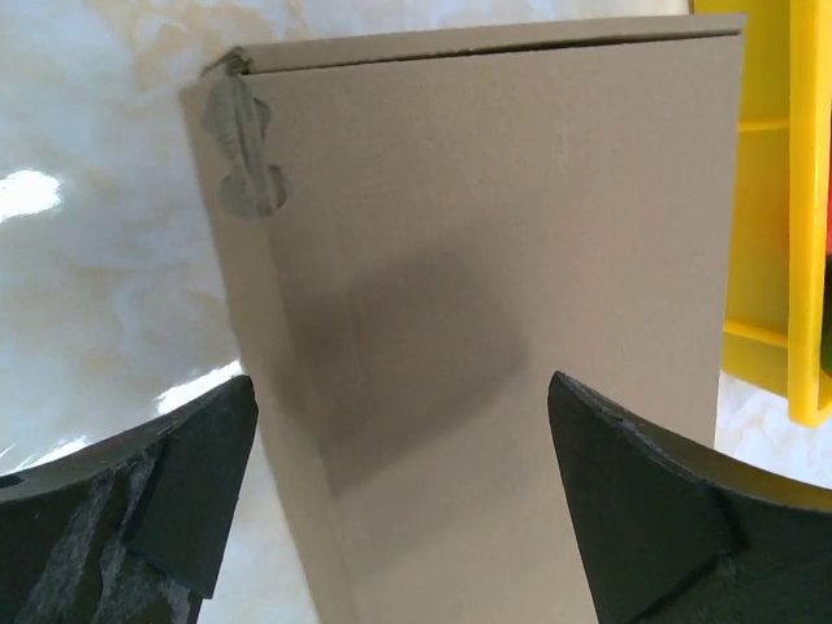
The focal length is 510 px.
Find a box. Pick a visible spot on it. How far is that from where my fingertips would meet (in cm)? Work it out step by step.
Where the fingertips would meet: pixel (403, 385), depth ≈ 14.9 cm
Box: pixel (458, 215), depth ≈ 13.4 cm
Forward = object depth - fingertip depth = 13.4 - 14.9 = -1.5 cm
Right of the fingertips ≈ 1.5 cm
Down from the fingertips ≈ -4.7 cm
Total distance = √(forward² + right² + down²) = √((-1.5)² + 1.5² + (-4.7)²) = 5.2 cm
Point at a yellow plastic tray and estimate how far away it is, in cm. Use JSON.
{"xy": [778, 243], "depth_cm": 26.3}
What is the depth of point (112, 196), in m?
0.149
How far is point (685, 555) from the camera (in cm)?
7.6
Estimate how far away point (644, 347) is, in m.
0.188
